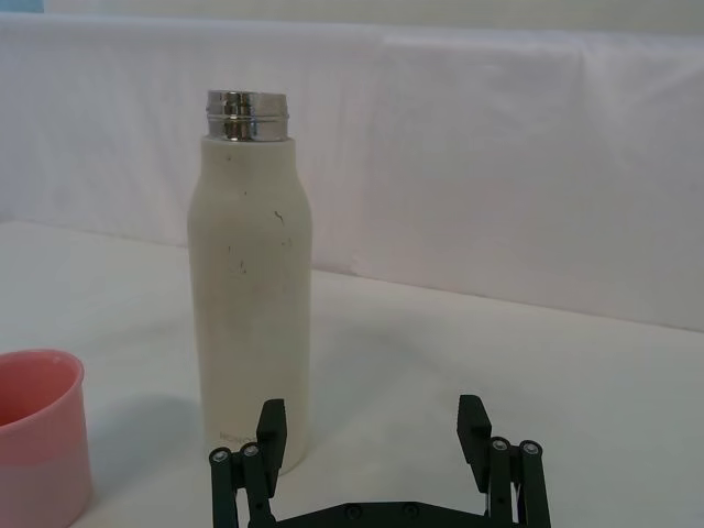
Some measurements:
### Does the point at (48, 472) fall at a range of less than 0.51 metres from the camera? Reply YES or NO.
YES

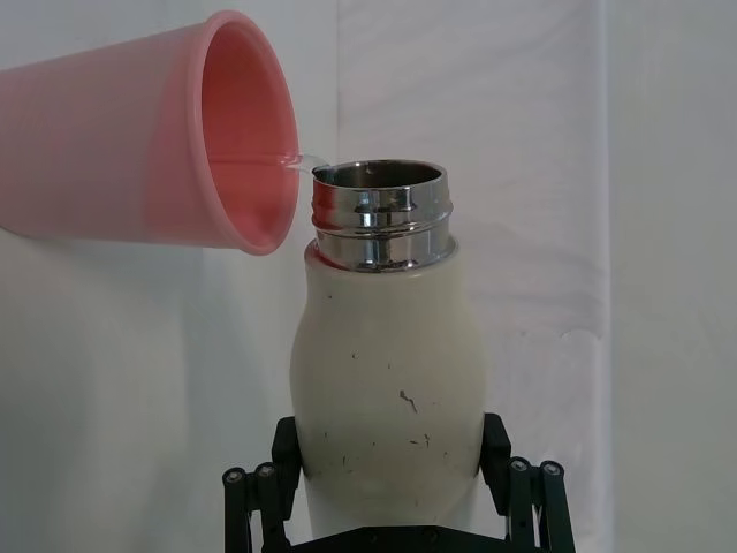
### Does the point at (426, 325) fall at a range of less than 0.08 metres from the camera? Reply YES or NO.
NO

